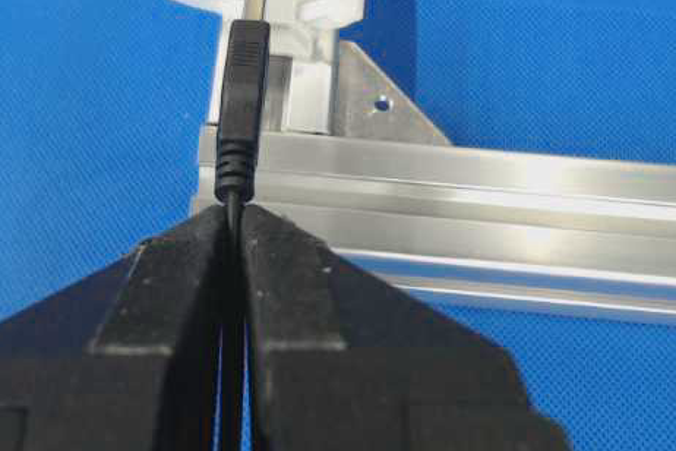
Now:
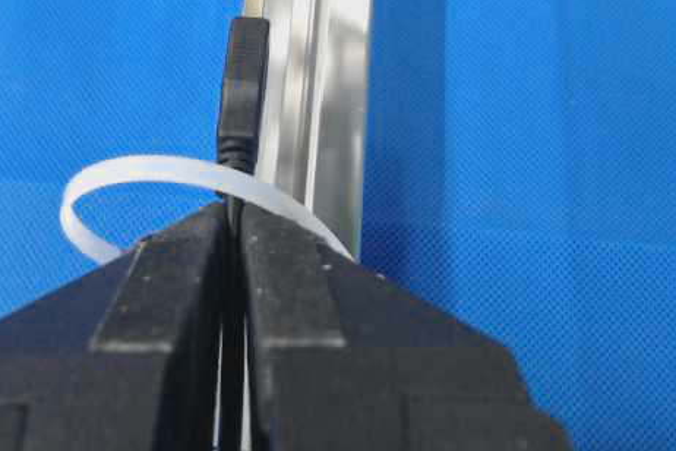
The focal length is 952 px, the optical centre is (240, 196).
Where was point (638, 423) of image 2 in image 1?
[582, 140]
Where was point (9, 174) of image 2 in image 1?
out of view
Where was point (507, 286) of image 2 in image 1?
[473, 39]
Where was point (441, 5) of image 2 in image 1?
out of view
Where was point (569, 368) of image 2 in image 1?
[525, 100]
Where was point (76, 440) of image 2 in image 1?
on the gripper
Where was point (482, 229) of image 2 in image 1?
out of view
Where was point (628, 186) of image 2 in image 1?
out of view
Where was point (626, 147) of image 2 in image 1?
out of view
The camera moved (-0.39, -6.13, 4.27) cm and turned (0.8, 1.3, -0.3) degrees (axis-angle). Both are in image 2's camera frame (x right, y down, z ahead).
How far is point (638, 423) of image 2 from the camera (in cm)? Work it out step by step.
In image 1: (582, 140)
Lens distortion: small
Without the rotation = (582, 140) rotated by (-0.8, -1.3, 0.3) degrees = (558, 155)
Parallax in y = 155 - 423 = -268 px
Pixels from centre = 155 - 196 = -41 px
Depth = (focal length * move down - pixels from centre * move ahead) / parallax = (952 * (-6.13) - (-41) * 4.27) / (-268) = (-5835.76 - (-175.07)) / (-268) = -5660.69 / (-268) = 21.1 cm
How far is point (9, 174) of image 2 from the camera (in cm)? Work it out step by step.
In image 1: out of view, so can't triangulate
Depth ≈ 23.8 cm
